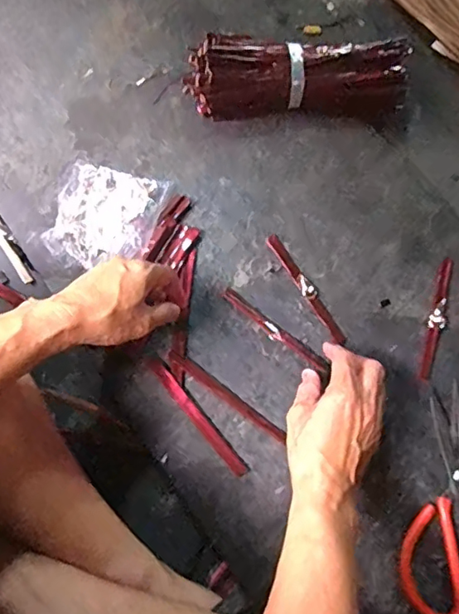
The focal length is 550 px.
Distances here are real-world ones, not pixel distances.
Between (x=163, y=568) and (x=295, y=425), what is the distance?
19.2 cm

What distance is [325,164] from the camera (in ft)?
2.14

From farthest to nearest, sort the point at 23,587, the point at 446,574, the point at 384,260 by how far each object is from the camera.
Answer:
the point at 384,260
the point at 446,574
the point at 23,587

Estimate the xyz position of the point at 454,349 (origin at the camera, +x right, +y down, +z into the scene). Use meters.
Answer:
(0.239, 0.045, 0.600)

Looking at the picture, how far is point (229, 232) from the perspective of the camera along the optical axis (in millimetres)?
620

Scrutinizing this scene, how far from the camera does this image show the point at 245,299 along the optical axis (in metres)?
0.60

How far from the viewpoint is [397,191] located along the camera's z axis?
650mm

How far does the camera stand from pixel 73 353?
22.27 inches

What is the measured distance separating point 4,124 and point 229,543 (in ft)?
1.76

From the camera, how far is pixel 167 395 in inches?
22.34

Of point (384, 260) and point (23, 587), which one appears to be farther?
point (384, 260)

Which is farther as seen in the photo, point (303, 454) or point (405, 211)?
point (405, 211)

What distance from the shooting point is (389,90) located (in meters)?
0.66

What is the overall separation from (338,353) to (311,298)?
89 mm

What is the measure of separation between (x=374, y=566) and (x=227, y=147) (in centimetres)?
47.7

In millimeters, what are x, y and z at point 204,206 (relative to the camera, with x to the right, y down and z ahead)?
(-29, -117, 628)

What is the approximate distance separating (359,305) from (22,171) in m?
0.42

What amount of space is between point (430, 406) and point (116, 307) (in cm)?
34.6

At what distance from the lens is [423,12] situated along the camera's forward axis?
0.71 m

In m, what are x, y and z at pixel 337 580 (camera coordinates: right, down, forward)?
(0.077, 0.196, 0.409)

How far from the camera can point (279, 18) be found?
0.72 meters

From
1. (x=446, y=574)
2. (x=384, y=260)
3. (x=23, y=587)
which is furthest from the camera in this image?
(x=384, y=260)

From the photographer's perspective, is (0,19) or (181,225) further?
(0,19)
